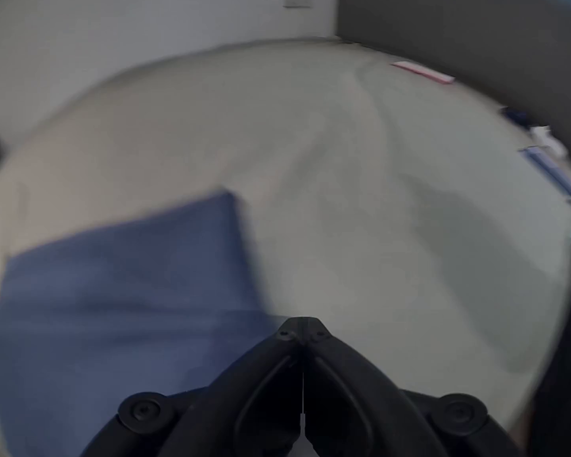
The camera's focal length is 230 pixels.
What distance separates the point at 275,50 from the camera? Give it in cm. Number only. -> 69.6
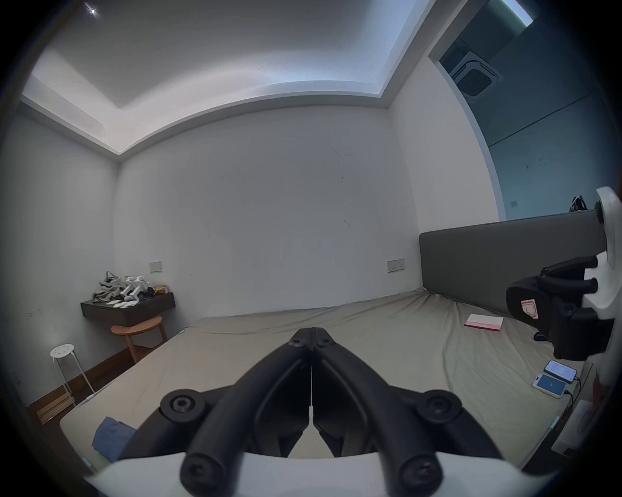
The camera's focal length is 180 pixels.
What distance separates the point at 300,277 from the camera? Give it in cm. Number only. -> 143.0
